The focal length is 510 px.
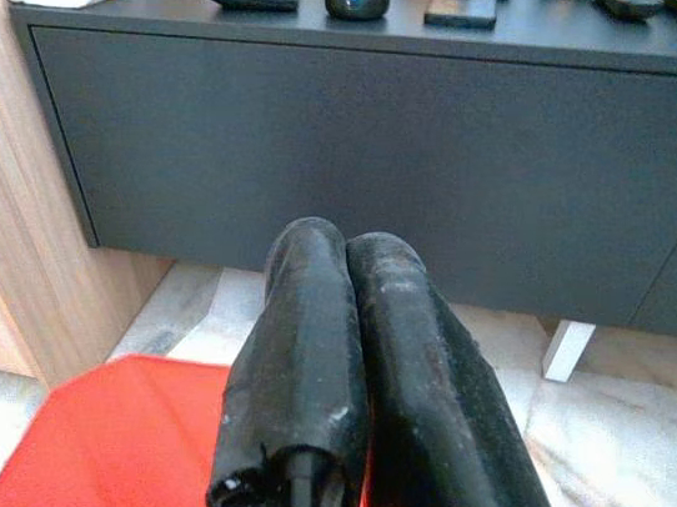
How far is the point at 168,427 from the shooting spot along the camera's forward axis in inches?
10.16

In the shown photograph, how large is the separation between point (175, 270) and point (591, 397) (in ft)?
2.704

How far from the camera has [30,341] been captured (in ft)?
2.171

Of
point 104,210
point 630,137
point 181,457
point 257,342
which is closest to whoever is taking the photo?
point 257,342

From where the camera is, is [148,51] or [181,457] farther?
[148,51]

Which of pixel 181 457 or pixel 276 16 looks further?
pixel 276 16

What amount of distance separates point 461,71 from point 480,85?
24mm

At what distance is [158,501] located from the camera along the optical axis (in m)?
0.227

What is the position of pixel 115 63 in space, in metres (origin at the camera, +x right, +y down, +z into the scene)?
(-0.254, -0.217, 0.558)

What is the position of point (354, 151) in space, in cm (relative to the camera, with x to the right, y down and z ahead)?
(1.7, -11.6, 57.3)

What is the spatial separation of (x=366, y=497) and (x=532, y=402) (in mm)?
866

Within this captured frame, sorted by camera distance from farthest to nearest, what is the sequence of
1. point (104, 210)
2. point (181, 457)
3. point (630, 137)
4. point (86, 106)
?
1. point (104, 210)
2. point (86, 106)
3. point (630, 137)
4. point (181, 457)

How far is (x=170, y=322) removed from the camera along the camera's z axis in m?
0.933

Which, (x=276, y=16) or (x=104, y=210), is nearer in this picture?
(x=276, y=16)

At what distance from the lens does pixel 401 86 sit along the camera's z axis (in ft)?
1.717

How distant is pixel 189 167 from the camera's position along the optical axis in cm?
62.5

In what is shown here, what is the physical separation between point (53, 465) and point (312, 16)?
494 millimetres

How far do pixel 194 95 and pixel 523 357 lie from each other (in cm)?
71.1

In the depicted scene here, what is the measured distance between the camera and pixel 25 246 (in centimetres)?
62.7

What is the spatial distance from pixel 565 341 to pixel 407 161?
16.99 inches

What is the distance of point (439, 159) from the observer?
0.561 metres

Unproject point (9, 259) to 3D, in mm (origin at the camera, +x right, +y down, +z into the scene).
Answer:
(-412, 7, 605)

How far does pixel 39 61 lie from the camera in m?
0.570
